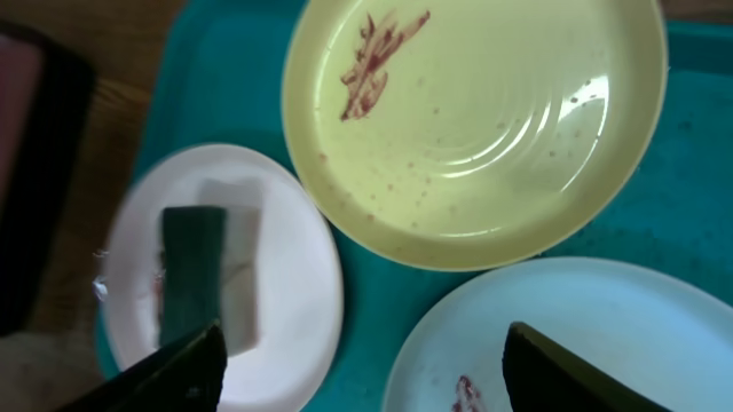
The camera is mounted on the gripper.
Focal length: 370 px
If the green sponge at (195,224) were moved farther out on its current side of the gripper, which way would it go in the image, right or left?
left
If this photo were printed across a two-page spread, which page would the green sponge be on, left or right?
left
